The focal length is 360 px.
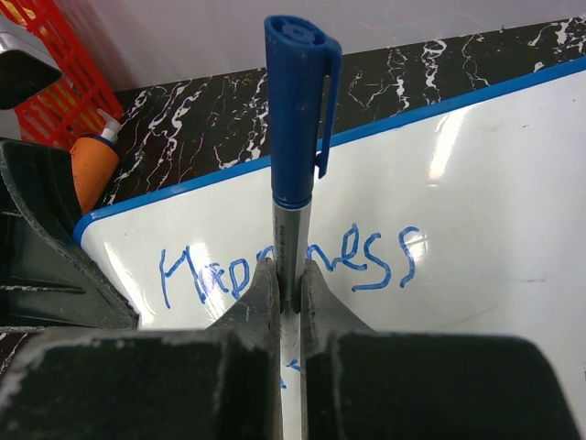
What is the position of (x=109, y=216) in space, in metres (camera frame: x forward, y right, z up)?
(0.199, -0.105, 0.004)

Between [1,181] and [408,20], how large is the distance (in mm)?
442

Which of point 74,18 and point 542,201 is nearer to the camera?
point 542,201

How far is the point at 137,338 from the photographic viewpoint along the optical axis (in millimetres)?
34

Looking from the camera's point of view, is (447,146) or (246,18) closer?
(447,146)

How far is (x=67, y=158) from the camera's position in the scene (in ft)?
0.74

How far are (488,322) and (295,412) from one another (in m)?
0.11

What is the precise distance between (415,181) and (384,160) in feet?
0.06

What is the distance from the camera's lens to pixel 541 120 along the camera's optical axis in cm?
15.5

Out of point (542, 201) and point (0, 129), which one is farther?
point (0, 129)

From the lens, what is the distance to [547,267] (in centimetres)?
15.8

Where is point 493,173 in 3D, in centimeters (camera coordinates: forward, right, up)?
(16.0, 8.8, 2.3)

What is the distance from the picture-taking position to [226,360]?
0.135 ft

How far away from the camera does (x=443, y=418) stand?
30 millimetres

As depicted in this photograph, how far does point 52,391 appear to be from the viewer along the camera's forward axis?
3.1 centimetres

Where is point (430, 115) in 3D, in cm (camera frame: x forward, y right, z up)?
(16.4, 6.2, 5.0)

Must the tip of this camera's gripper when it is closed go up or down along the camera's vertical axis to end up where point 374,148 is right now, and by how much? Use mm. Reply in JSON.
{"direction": "up", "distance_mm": 55}

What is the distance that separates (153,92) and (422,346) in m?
0.65

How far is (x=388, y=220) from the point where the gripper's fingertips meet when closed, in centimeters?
5.4

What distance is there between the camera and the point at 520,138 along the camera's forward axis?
157mm

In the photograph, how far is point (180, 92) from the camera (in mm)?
561

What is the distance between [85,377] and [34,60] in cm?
21.9

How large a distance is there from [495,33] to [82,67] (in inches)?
20.98

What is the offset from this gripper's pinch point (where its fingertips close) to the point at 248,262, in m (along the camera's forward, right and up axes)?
(0.037, -0.023, -0.001)

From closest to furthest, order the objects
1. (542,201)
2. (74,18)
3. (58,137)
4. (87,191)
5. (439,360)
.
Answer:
(439,360) → (542,201) → (87,191) → (58,137) → (74,18)

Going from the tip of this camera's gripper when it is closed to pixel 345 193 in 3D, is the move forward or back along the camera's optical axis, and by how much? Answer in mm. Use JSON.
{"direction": "forward", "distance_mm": 24}

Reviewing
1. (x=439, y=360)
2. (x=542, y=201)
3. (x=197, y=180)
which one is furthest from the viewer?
(x=197, y=180)
